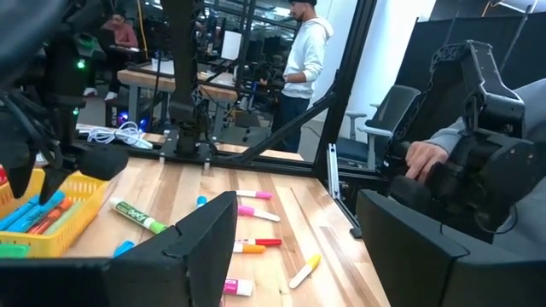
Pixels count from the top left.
Rotating the image by a half turn, which half holds the light-blue marker at (21,225), left or right?
right
If the gripper must move away from the light-blue marker at (21,225), should it shift left or right in this view?
right
